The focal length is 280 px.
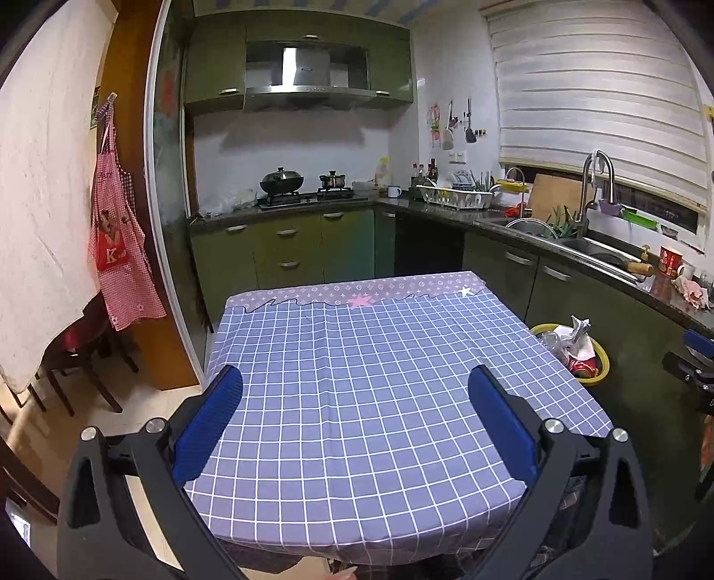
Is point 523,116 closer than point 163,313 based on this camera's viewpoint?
No

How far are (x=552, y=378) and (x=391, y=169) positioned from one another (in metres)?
2.403

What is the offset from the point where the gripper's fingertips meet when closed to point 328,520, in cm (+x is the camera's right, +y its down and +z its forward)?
(-2.5, 19.1, 7.0)

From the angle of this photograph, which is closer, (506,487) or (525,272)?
(506,487)

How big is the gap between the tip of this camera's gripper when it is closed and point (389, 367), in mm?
309

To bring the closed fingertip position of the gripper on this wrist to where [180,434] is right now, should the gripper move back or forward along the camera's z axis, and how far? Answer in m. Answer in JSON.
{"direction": "back", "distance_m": 0.066}

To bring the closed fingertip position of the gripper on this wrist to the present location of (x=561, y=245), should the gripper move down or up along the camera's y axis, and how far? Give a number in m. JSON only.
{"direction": "up", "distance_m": 0.209}

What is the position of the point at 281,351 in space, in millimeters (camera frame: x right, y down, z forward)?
(-130, 105, 467)

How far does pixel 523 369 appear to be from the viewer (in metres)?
0.386

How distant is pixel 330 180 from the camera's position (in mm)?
1958

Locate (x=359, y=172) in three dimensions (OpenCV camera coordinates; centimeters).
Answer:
(4.8, -107.9, 231.7)

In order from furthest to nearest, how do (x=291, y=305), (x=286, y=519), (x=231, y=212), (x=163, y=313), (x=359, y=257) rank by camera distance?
1. (x=359, y=257)
2. (x=231, y=212)
3. (x=163, y=313)
4. (x=291, y=305)
5. (x=286, y=519)

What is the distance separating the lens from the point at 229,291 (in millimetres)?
1725

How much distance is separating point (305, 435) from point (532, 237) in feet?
3.371

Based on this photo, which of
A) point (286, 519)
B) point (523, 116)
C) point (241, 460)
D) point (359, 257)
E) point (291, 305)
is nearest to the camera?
point (286, 519)

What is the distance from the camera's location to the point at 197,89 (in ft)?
4.025

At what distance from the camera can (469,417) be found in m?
0.315

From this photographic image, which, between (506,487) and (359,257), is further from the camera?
(359,257)

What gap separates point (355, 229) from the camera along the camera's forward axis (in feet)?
6.263

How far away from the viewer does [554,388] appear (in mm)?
332

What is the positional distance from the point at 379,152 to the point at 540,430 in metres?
2.624

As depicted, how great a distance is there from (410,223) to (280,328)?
1.219 metres

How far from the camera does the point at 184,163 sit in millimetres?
1448

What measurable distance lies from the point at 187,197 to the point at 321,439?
187.1cm

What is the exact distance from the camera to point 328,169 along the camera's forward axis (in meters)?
2.194

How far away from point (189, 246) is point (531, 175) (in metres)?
2.216

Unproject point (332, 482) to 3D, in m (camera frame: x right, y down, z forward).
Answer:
(-0.024, 0.205, 0.244)
